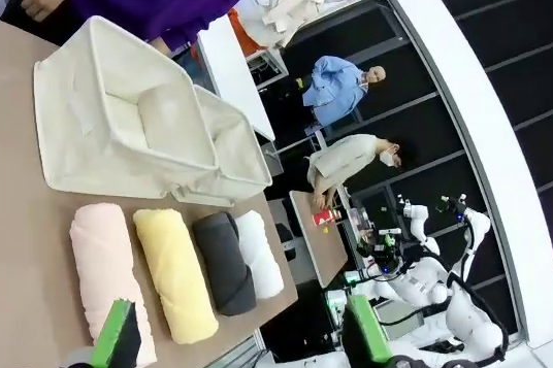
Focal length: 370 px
Give me a length estimate for the yellow towel near [173, 266].
A) 0.131 meters B) 0.213 meters

B) 0.213 meters

Set the gripper width for the yellow towel near [173, 266]: how wide is it?
A) 0.146 meters B) 0.519 meters C) 0.077 meters D) 0.275 meters

C) 0.077 meters

In this image, which is closer: the yellow towel near [173, 266] or the pale pink towel near [98, 230]?
A) the pale pink towel B) the yellow towel

A) the pale pink towel

how far between the yellow towel near [173, 266] and the grey towel near [215, 232]
A) 0.778 meters B) 0.372 meters C) 1.627 meters D) 0.178 meters

D) 0.178 meters

What's the z-distance of the grey towel near [215, 232] from the camera?
A) 1.478 meters B) 0.729 meters

B) 0.729 meters

